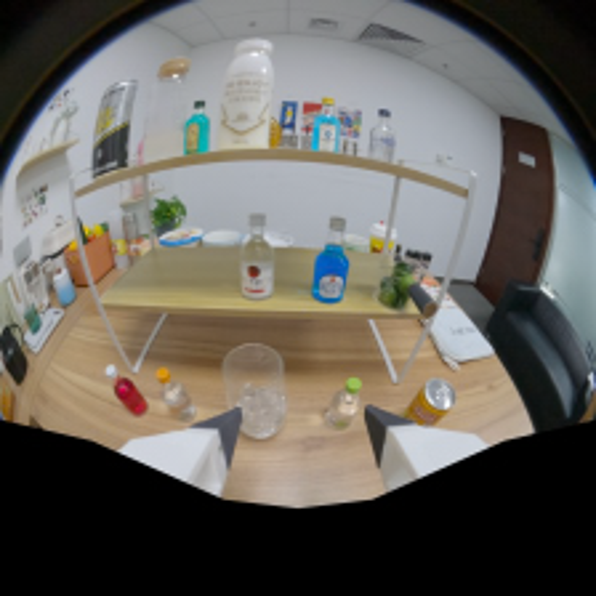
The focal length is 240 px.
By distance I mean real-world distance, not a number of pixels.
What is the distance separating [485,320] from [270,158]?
2602mm

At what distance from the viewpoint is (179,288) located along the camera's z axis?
286 mm

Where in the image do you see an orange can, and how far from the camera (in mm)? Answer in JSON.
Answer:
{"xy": [429, 400], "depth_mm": 233}

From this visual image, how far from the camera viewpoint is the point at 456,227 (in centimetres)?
204.6

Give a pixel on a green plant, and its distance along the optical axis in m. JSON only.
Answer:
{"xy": [400, 286], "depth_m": 0.257}

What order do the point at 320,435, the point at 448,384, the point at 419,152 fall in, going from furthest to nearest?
1. the point at 419,152
2. the point at 320,435
3. the point at 448,384

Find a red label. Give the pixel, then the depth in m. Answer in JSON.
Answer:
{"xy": [256, 262], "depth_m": 0.245}

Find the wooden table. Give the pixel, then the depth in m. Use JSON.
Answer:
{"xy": [307, 352], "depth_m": 0.423}

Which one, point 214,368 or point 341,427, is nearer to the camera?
point 341,427

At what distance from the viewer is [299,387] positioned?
35.8 cm

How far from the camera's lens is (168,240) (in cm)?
58.4

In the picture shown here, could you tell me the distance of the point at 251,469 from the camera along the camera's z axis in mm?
235

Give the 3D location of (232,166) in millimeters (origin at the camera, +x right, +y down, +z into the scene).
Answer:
(-552, -1128, 1678)

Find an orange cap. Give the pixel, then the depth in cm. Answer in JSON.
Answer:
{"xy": [163, 373], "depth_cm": 23.9}

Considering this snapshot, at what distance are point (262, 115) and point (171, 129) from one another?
96 mm

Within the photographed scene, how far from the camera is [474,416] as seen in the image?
0.938 ft

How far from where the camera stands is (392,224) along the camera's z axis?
40.1 cm

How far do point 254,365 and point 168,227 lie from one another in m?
1.35

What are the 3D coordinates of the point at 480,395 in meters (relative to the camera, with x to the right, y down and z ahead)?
(0.365, 0.192, 0.324)

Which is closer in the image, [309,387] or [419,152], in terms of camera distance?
[309,387]

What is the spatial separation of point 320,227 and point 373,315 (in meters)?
1.90

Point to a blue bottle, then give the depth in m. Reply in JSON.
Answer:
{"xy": [331, 272], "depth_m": 0.255}

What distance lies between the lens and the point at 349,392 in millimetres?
250
